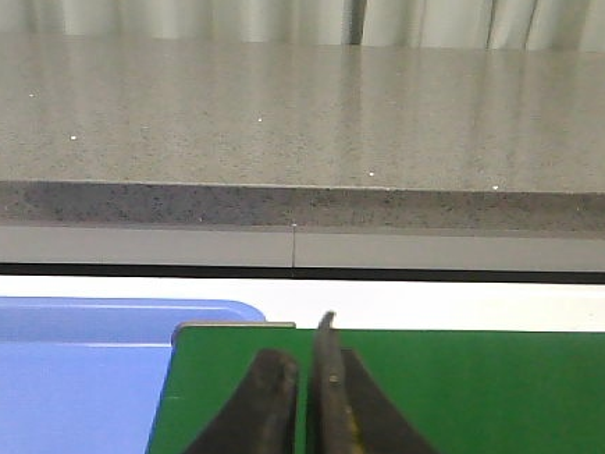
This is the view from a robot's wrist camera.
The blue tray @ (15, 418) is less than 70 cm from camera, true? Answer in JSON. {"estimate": true}
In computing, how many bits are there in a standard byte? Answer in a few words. Eight bits
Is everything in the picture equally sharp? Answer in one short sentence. No, the dark gripper at the bottom looks blurry while the speckled surface behind it is sharper.
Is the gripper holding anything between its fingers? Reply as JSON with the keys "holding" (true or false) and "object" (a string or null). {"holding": false, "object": null}
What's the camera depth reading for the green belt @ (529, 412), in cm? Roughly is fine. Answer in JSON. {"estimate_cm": 38}
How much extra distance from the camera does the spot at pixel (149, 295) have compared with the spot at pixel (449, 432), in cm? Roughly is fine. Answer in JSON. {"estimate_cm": 25}
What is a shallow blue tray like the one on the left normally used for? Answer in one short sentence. It is normally used for holding or carrying items.
